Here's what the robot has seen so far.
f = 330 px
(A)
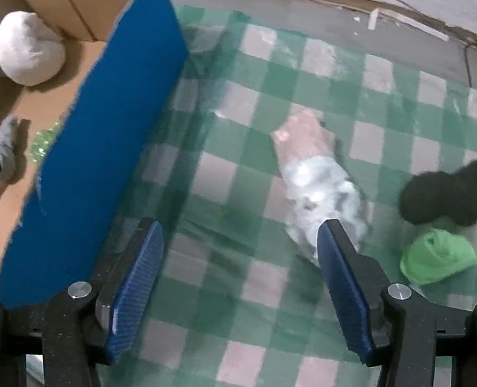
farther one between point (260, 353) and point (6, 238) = point (6, 238)
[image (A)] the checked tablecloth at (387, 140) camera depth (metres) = 0.278
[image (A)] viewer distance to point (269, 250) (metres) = 0.260
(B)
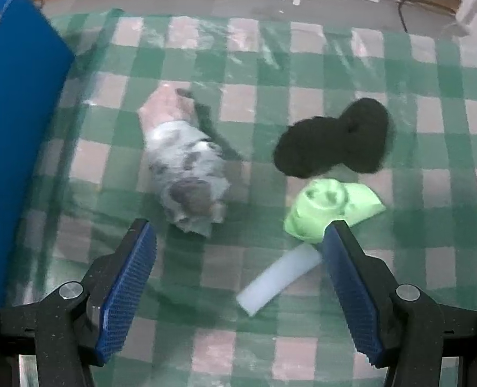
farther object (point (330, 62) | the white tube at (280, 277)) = point (330, 62)
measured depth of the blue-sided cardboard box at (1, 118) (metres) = 0.226
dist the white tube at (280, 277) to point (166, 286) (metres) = 0.087
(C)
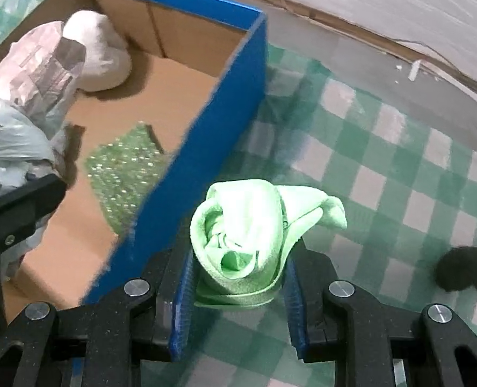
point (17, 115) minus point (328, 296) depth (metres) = 0.035
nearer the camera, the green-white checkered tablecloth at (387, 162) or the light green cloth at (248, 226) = light green cloth
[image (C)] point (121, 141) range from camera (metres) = 0.306
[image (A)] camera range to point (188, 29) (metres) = 0.317
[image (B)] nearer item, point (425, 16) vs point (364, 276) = point (364, 276)
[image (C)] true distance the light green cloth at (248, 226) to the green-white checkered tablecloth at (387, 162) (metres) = 0.244
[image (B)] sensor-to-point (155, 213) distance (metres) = 0.263
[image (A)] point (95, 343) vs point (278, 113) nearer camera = point (95, 343)
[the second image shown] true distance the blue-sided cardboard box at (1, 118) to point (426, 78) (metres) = 0.390
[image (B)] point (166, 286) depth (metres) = 0.249
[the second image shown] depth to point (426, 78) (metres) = 0.266
